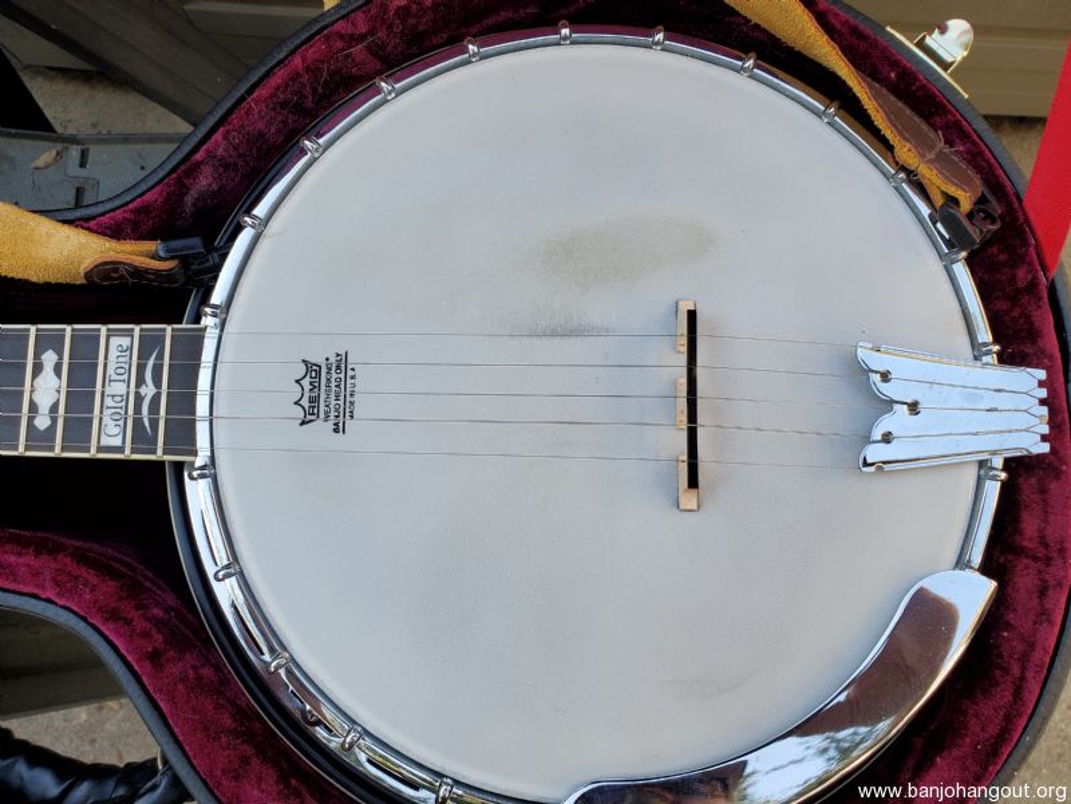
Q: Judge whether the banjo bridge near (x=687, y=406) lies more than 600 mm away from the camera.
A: no
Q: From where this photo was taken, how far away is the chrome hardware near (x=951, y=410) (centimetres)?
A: approx. 36.8 cm
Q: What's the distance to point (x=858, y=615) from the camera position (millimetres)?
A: approx. 366 mm
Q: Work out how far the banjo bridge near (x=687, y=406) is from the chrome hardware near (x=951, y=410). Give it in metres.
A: approx. 0.096 m
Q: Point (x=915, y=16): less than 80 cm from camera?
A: yes
